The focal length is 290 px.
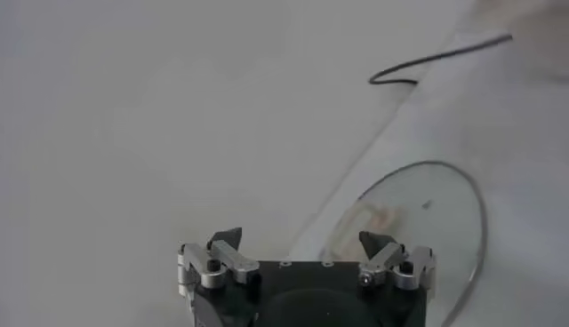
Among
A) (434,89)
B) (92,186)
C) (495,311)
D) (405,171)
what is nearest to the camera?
(495,311)

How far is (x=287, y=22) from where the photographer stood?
562mm

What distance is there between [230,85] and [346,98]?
9.27 inches

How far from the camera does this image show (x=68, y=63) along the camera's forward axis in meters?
0.541

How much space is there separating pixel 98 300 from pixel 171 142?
0.390m

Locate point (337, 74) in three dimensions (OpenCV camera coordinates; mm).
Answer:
(104, -183, 592)

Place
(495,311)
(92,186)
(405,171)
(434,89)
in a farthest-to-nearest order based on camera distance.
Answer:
(92,186)
(434,89)
(405,171)
(495,311)

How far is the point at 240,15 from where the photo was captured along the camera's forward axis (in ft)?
1.805

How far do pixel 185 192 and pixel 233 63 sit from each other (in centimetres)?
27.9

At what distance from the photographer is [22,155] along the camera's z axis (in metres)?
0.558

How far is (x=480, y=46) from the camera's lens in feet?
1.582

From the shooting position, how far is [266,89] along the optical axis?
0.584 meters

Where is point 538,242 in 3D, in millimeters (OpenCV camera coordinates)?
(204, 63, 235)

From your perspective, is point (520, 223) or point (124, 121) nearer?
point (520, 223)

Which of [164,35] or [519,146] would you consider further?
[164,35]

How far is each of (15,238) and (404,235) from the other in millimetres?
734

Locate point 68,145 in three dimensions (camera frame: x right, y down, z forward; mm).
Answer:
(-427, -38, 567)

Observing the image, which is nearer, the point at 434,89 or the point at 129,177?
the point at 434,89

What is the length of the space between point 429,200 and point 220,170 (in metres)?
0.400

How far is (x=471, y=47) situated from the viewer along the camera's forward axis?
501 millimetres

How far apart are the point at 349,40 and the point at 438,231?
1.369ft

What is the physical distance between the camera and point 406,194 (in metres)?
0.407

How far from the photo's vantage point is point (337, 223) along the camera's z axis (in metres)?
0.532
